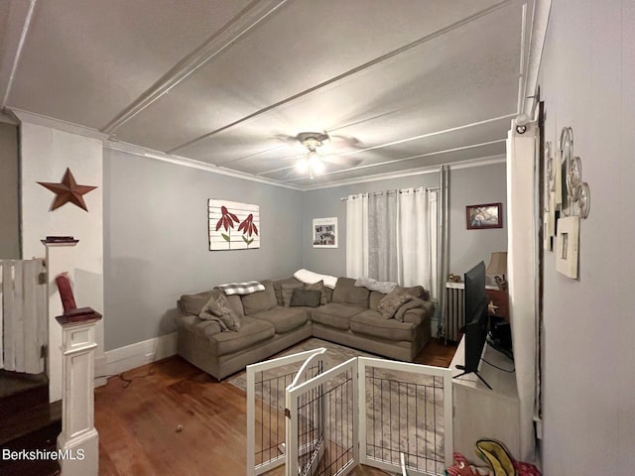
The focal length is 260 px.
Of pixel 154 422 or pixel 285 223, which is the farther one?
pixel 285 223

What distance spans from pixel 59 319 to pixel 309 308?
2.95m

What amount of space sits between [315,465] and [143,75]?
2.74 metres

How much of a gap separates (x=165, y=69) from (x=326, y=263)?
3.91 meters

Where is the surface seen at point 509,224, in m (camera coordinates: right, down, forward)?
(1.22, -0.09, 1.66)

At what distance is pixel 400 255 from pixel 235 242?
2625mm

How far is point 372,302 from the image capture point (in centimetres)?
395

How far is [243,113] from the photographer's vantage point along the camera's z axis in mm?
2234

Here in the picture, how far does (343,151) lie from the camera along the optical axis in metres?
3.19

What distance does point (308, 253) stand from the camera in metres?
5.36

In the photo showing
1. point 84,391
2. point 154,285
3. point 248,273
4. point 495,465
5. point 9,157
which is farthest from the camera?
point 248,273

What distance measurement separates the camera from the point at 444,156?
340 cm

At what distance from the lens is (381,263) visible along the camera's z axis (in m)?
4.34

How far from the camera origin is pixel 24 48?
1.48 m

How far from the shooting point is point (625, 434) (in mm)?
474

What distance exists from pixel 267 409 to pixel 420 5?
9.67 ft

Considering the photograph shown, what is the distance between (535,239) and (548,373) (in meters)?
0.76

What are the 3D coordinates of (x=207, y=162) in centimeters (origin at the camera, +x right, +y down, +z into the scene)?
(-155, -107, 368)

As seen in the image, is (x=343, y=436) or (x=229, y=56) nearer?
(x=229, y=56)

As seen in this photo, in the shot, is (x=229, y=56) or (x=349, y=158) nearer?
(x=229, y=56)

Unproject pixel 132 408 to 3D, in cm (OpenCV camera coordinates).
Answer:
(-165, 152, 232)

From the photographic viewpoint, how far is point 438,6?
1.21m

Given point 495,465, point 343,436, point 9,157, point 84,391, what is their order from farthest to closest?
point 9,157 > point 343,436 > point 84,391 > point 495,465
